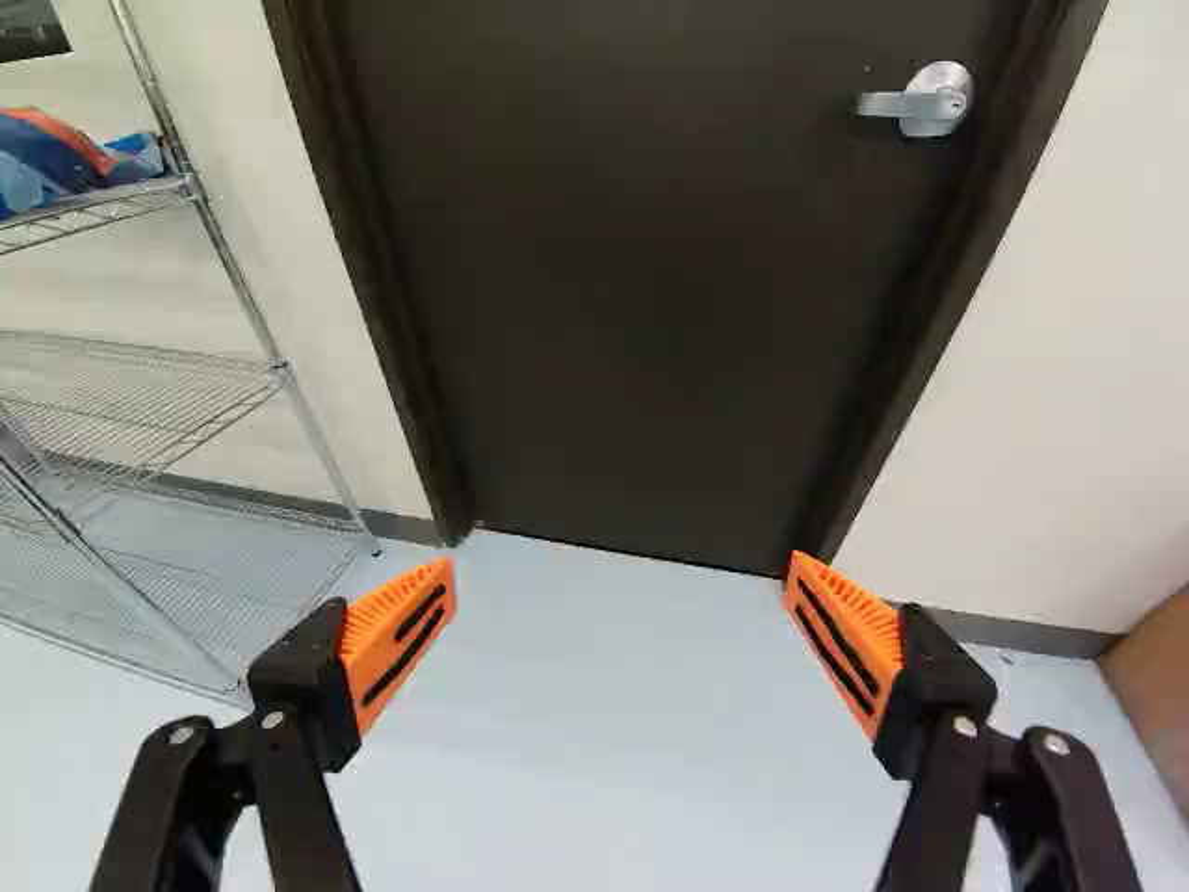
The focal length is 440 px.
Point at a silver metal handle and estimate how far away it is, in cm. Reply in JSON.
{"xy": [935, 101], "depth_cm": 48.6}
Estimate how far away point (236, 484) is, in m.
1.222
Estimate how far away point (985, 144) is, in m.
0.505
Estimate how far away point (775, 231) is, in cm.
62.2
